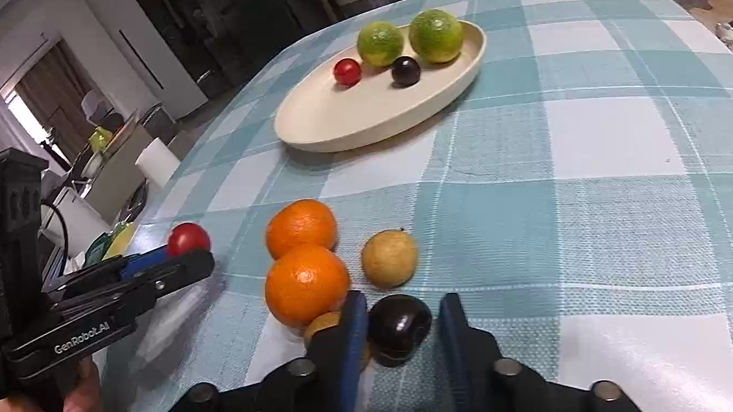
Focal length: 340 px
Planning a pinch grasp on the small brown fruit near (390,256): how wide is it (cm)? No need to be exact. 3 centimeters
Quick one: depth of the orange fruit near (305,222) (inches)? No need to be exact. 7 inches
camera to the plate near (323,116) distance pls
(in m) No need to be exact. 0.33 meters
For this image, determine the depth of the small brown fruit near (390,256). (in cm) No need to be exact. 16 centimeters
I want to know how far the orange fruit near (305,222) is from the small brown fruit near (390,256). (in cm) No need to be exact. 5 centimeters
